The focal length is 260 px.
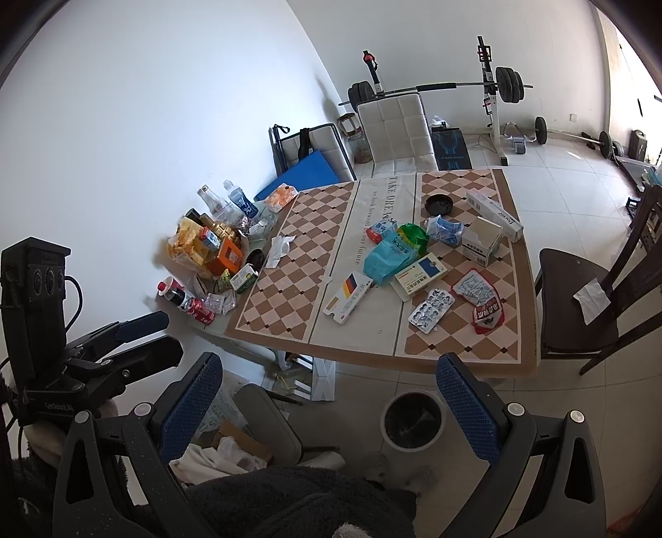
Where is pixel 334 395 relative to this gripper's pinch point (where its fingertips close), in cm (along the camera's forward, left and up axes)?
(113.2, -2.7, -57.9)

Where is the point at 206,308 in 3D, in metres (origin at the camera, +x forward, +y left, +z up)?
(0.837, 0.444, -0.101)

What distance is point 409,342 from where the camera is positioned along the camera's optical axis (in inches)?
21.45

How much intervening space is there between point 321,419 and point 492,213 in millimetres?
1222

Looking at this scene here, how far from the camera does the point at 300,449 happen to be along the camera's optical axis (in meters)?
0.78

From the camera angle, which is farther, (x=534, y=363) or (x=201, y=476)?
(x=201, y=476)

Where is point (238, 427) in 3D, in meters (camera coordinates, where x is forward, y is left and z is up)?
(0.792, 0.339, -0.551)

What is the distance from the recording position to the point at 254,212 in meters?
1.11

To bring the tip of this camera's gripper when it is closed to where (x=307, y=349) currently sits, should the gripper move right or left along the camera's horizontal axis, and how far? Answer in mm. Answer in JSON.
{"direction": "left", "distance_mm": 58}

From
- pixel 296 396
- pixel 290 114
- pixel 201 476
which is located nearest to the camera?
pixel 201 476

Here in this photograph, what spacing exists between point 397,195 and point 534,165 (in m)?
1.81

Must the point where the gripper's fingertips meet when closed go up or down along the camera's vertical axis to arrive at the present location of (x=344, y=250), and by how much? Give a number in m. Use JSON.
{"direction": "up", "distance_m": 0.126}

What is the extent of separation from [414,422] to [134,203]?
1482 millimetres

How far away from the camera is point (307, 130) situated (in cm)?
130.3

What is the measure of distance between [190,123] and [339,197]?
794 mm

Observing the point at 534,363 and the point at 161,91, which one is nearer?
the point at 534,363

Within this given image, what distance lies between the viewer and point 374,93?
1813 millimetres

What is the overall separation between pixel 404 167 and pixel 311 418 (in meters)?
1.57

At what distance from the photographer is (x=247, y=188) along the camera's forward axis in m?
1.25

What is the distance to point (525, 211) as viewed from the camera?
4.432ft

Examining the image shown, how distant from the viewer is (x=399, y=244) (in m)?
0.67

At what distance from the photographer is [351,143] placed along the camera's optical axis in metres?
2.29

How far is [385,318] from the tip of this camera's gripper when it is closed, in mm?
496

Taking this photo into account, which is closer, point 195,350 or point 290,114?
point 195,350

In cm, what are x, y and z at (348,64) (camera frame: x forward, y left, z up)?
(179.7, -18.7, 208.2)

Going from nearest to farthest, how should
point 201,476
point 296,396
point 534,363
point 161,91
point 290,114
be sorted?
point 534,363 → point 201,476 → point 161,91 → point 296,396 → point 290,114

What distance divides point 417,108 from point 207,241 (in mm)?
1323
